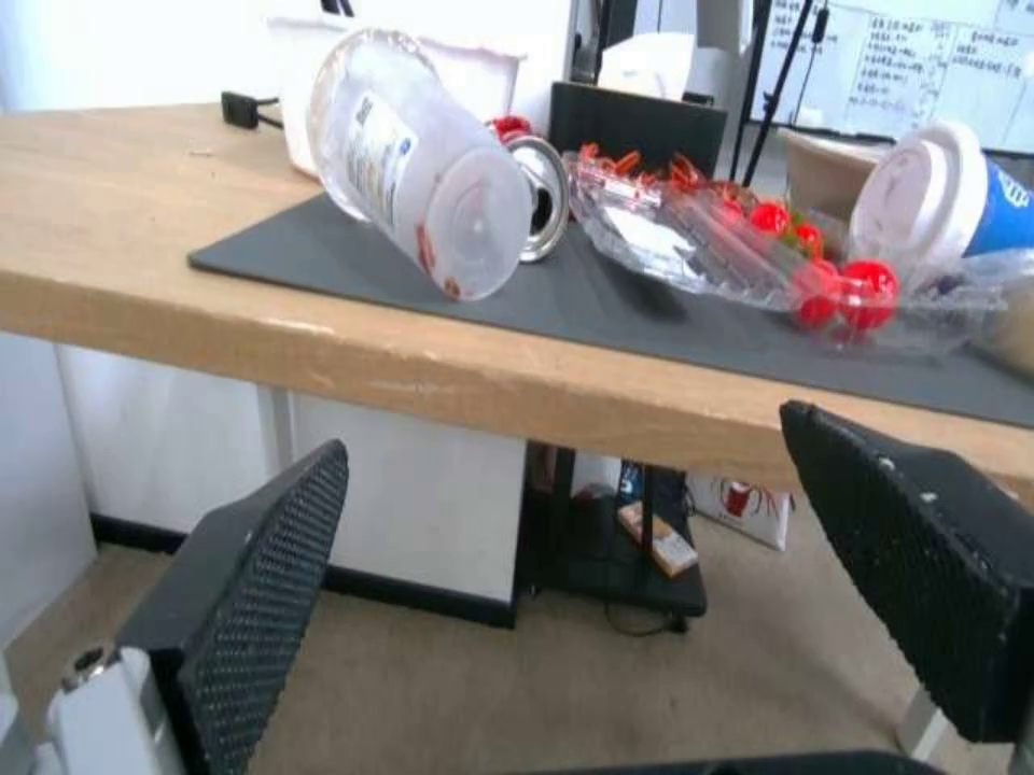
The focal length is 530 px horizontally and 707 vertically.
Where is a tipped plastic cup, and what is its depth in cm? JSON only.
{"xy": [415, 163], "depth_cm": 22.5}
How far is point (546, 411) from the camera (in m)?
0.199
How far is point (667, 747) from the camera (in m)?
0.936
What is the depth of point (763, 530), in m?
1.388
